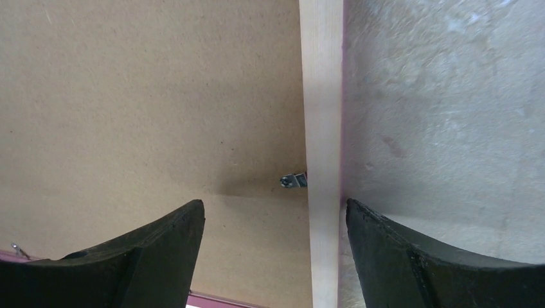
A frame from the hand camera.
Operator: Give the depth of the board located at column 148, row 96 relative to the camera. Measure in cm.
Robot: ~15.4 centimetres.
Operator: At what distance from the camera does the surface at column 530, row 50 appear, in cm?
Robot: ~10.0 centimetres.
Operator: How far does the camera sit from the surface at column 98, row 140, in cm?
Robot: ~17.9 centimetres.
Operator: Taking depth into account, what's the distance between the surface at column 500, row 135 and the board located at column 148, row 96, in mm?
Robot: ~173 millimetres.
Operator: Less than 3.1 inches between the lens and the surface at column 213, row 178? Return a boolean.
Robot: False
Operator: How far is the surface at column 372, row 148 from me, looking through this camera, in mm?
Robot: ~134 millimetres.
